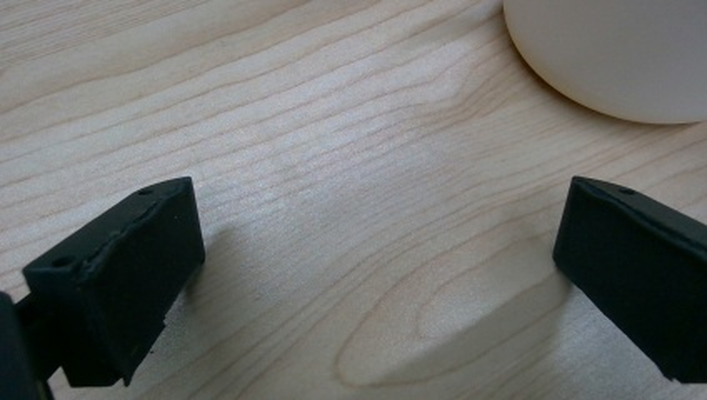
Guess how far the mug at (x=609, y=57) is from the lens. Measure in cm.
9.6 centimetres
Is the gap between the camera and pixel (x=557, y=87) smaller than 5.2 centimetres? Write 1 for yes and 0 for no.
0
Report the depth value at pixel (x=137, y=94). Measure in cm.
11.4 centimetres
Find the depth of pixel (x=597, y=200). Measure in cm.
7.3 centimetres
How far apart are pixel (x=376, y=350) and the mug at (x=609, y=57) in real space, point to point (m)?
0.098 metres
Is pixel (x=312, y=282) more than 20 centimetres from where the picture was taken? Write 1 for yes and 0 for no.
0
